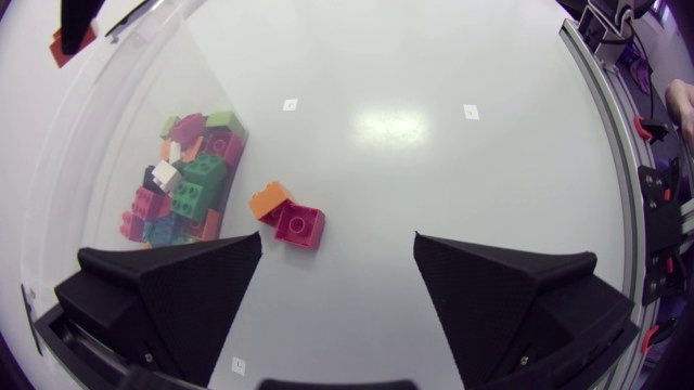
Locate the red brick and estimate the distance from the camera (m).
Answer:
[298,225], 0.197 m

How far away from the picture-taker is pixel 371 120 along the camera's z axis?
0.24 metres

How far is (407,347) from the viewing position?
15.6cm

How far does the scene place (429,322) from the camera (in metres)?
0.16

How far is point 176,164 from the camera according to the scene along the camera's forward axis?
15.6 cm

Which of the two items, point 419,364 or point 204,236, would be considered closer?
point 419,364

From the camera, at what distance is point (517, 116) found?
20.5 centimetres

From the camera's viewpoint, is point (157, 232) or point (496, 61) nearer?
point (157, 232)

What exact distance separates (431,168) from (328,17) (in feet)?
0.93

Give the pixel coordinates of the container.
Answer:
(119,129)

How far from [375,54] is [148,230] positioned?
0.961 ft

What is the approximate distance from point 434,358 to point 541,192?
177 mm

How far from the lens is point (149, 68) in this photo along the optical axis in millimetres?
110

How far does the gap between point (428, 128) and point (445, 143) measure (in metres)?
0.02

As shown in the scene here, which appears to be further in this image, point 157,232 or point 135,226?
point 157,232

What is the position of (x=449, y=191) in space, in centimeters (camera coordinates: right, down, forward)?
(9.7, 1.2, 19.6)

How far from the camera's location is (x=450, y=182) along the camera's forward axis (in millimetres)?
198

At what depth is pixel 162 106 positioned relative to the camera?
133 millimetres

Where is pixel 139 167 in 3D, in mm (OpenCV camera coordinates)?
(-126, -6, 120)
